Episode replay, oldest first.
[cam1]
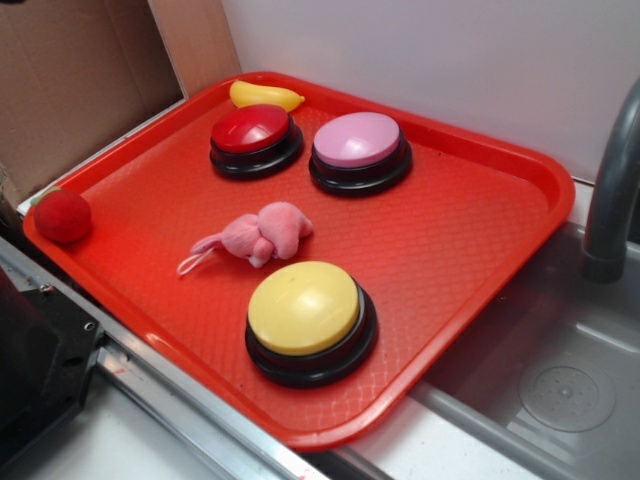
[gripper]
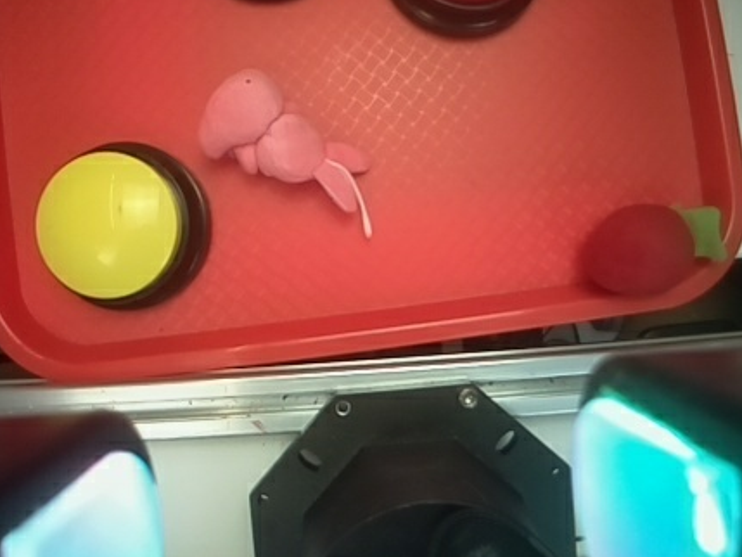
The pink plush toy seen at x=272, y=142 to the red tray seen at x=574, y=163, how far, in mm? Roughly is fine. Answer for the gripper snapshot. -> That's roughly 160 mm.
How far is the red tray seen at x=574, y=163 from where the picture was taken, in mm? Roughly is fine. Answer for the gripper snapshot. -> Roughly 304 mm from the viewpoint.
